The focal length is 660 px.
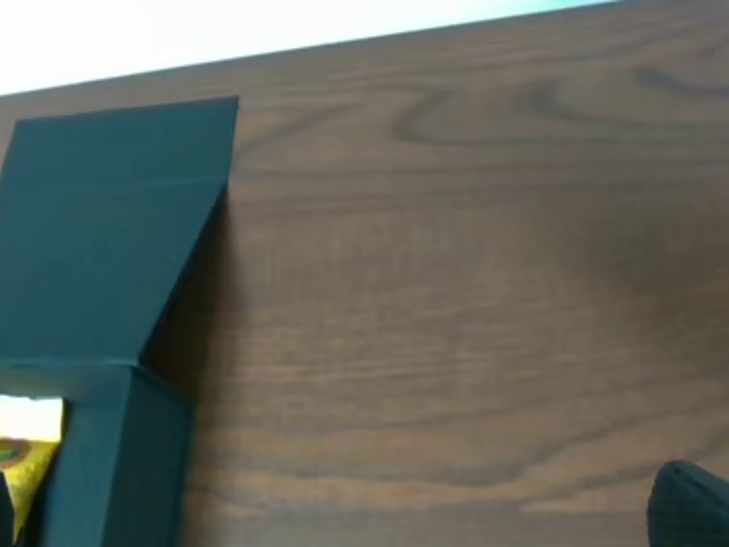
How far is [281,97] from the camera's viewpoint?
1.656 feet

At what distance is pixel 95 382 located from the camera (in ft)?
1.177

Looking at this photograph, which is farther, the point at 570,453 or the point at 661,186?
the point at 661,186

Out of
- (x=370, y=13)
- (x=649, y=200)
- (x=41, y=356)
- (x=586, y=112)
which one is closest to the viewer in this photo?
(x=41, y=356)

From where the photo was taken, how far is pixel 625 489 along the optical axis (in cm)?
35.0

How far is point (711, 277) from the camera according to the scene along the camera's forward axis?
39.2cm

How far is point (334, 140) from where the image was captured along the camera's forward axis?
1.571 feet

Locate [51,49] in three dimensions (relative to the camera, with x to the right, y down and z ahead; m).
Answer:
(-0.263, -0.188, 0.531)

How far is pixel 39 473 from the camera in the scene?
38.8cm

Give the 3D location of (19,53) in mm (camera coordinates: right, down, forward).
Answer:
(-292, -186, 532)

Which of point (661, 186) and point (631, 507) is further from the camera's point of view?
point (661, 186)

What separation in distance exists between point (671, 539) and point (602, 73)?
43.2cm

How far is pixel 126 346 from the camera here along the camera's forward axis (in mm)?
342

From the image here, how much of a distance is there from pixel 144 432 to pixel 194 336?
95 millimetres

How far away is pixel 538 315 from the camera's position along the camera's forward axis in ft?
1.305

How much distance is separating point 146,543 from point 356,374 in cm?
15.0

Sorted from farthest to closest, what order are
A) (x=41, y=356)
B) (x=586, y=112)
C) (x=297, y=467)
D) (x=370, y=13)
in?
(x=370, y=13)
(x=586, y=112)
(x=297, y=467)
(x=41, y=356)

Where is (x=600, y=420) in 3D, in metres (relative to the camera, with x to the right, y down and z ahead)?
(0.128, 0.081, 0.366)

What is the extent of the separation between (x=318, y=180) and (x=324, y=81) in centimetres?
9.1

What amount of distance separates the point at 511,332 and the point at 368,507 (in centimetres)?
13.2

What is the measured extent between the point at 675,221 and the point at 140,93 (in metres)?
0.412

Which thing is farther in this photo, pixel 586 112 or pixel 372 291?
pixel 586 112

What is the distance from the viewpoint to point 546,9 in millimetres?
512
